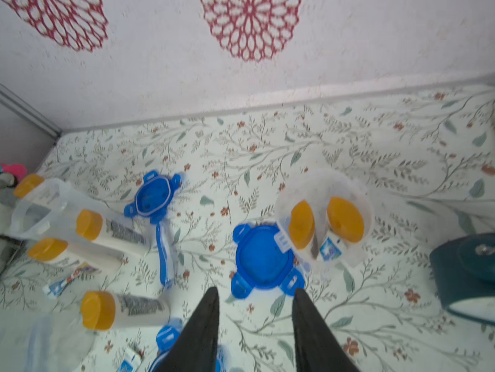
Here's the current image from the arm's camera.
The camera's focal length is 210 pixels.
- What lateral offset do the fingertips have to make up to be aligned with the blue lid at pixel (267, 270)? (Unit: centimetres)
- 1.5 centimetres to the right
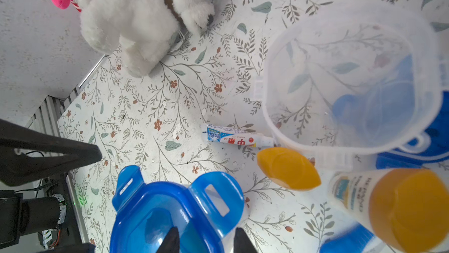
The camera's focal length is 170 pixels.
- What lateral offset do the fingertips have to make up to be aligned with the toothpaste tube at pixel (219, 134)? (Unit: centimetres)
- 1.7 centimetres to the right
